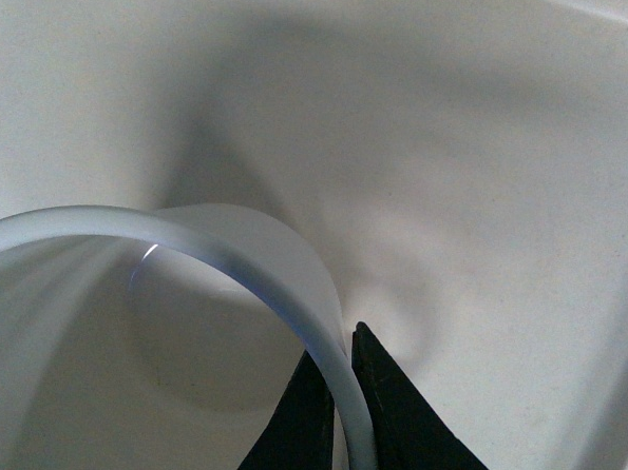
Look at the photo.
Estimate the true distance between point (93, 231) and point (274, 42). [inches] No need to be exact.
Close to 5 in.

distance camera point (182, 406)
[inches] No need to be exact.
Maybe 6 in.

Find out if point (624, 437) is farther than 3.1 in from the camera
yes

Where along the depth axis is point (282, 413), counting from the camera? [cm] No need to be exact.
It's roughly 7 cm from the lens.

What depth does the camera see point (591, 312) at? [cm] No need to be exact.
It's roughly 15 cm from the lens.

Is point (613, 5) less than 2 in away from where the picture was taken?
no

